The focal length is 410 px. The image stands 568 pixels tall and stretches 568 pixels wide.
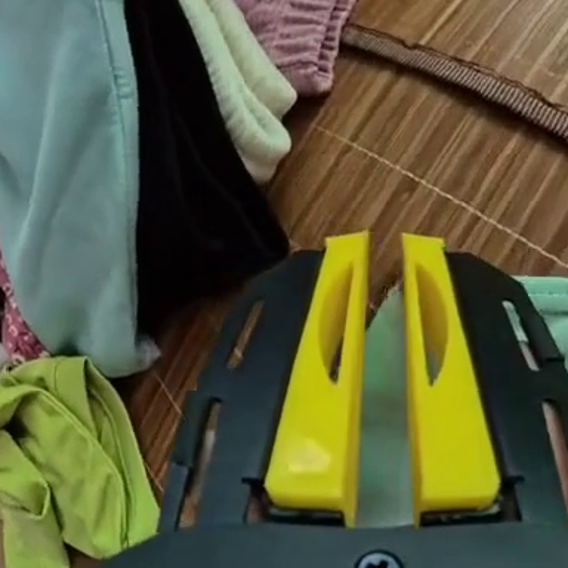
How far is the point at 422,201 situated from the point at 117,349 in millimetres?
202

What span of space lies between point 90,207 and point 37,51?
0.09 m

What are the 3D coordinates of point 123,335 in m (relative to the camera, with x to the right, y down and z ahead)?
(-0.098, 0.031, 0.244)

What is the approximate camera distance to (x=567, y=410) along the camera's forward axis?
0.206 feet

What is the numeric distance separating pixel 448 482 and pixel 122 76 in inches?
8.03

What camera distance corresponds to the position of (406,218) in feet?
0.63

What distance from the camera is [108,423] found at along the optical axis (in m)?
0.29

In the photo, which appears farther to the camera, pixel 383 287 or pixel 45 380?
pixel 45 380

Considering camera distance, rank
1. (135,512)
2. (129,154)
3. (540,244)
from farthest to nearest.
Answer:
1. (135,512)
2. (129,154)
3. (540,244)

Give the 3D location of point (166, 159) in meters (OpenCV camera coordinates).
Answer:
(-0.059, -0.059, 0.196)

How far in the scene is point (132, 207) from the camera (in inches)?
7.94

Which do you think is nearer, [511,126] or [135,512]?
[511,126]

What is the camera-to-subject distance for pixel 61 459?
26.9cm

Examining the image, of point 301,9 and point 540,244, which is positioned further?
point 301,9

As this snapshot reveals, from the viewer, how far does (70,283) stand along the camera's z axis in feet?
0.77

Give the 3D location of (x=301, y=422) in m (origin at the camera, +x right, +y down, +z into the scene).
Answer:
(0.002, 0.025, 0.074)

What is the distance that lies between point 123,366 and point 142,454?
0.226 feet

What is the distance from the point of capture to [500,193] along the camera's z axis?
0.544 ft

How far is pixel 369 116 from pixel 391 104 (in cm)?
1.4

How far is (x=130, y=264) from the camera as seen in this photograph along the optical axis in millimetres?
216

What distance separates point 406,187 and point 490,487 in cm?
16.4

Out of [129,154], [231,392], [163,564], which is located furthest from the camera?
[129,154]

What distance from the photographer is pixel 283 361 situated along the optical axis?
8.5 centimetres
